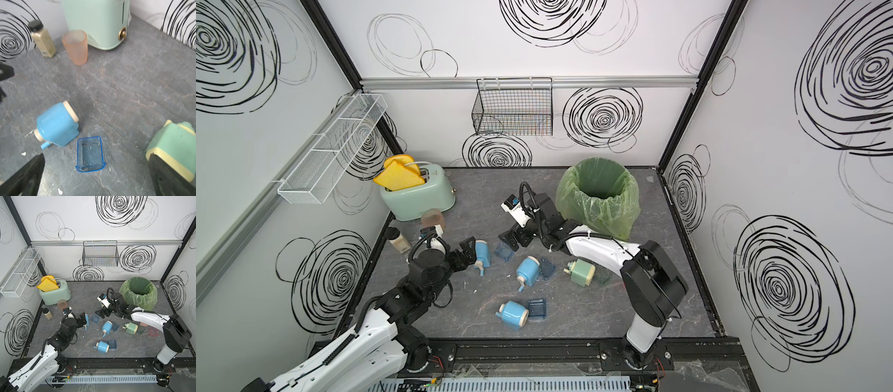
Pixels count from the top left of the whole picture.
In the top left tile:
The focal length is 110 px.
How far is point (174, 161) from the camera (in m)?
0.15
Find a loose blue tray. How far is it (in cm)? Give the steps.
Pixel: (90, 153)
Endpoints: (77, 156), (102, 152)
Apparent size = √((102 − 77)² + (156 − 152)²) = 25 px
Actual size ≈ 5.6 cm
Distance from the camera = focal length × actual size / apparent size = 110 × 5.6 / 25 = 24.6 cm
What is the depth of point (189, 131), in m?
0.17
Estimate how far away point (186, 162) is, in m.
0.15
